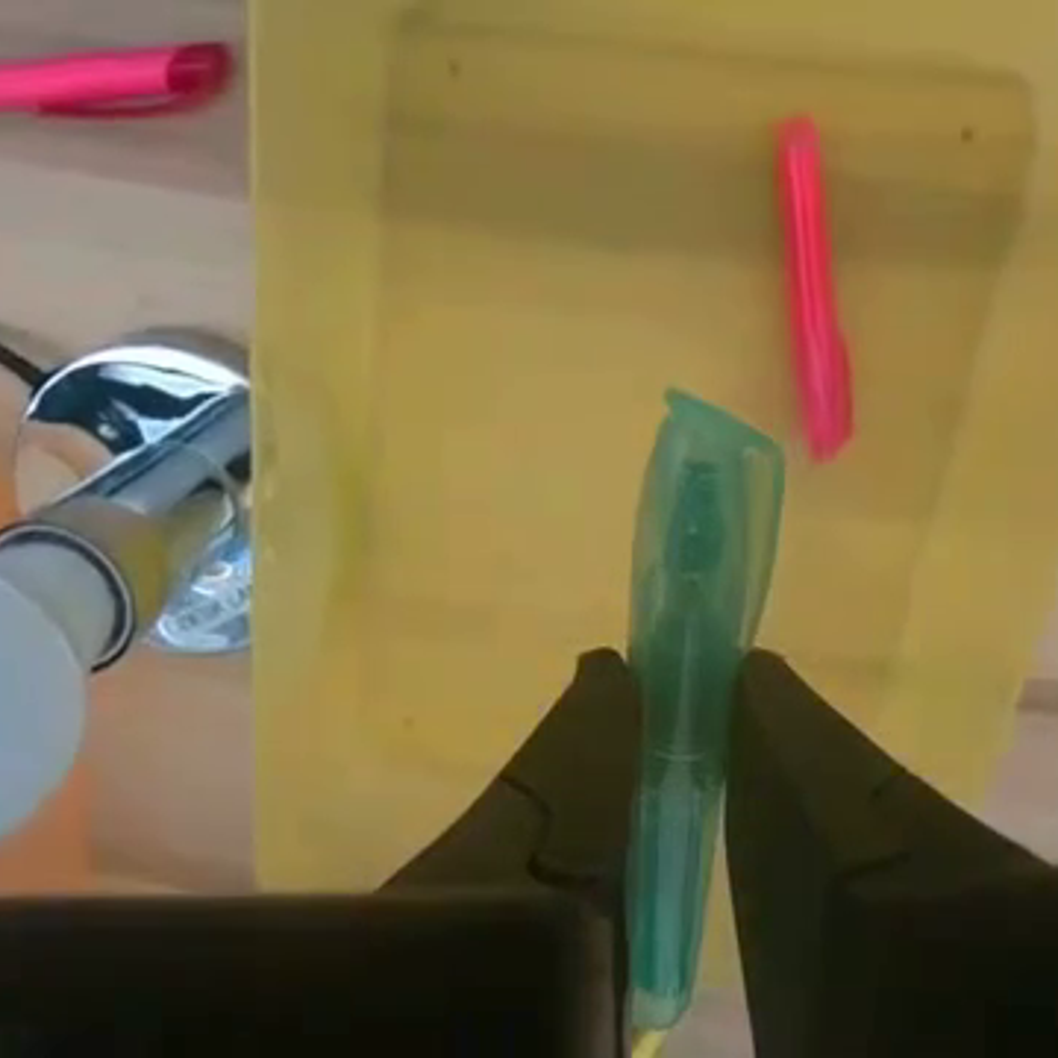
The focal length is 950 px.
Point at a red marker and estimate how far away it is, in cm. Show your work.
Location: (818, 292)
Edge pixels: (789, 120), (834, 458)
Apparent span = sqrt((834 - 789)**2 + (458 - 120)**2) = 341 px
True span ~ 9.1 cm
Distance from the camera = focal length * true span / apparent span = 950 * 9.1 / 341 = 25.4 cm
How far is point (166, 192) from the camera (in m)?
0.264
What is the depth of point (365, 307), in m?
0.270
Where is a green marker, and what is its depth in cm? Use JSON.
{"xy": [700, 677], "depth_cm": 10.4}
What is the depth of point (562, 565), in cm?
29.3
